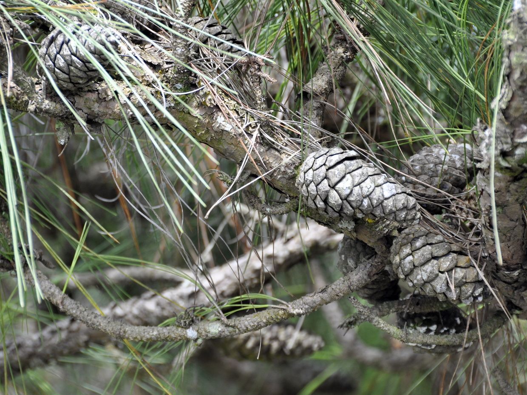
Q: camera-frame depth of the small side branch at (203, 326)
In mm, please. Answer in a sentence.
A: The small side branch at (203, 326) lies at roughly 567 millimetres from the camera.
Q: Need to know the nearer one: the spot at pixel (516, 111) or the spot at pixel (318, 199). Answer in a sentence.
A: Comparing how far the spot at pixel (516, 111) and the spot at pixel (318, 199) are from the camera, the nearer is the spot at pixel (516, 111).
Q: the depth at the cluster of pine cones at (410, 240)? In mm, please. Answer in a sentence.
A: Seen from the camera, the cluster of pine cones at (410, 240) lies at a depth of 496 millimetres.
